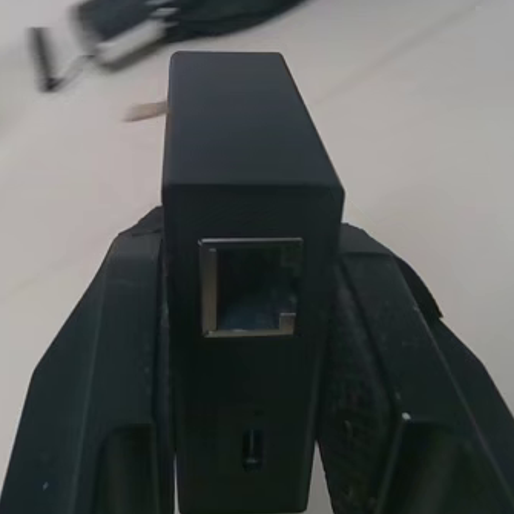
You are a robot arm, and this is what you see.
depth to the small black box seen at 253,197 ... 0.07 m
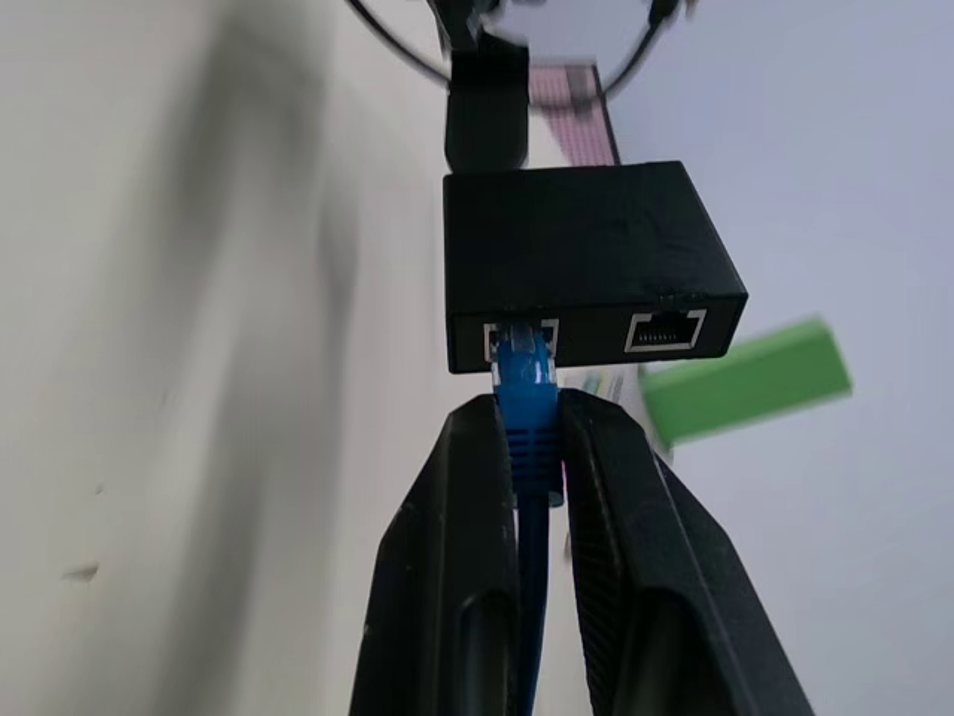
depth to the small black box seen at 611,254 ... 0.12 m
